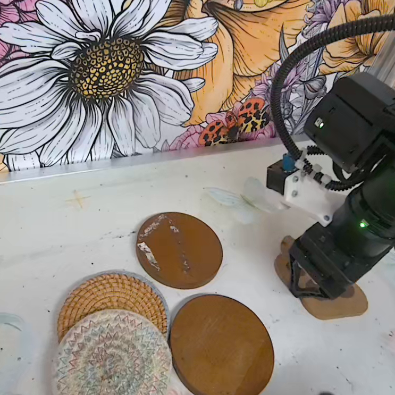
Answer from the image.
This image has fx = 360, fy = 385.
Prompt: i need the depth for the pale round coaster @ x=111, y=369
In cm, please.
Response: 31.4 centimeters

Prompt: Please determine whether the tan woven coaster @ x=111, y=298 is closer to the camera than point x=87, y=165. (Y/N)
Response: Y

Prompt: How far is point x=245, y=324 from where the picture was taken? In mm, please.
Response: 392 millimeters

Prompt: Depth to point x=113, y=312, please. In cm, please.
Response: 35.1 centimeters

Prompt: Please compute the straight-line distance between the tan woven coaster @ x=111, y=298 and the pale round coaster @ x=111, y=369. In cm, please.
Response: 7.3 centimeters

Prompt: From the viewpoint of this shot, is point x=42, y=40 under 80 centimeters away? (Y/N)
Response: Y

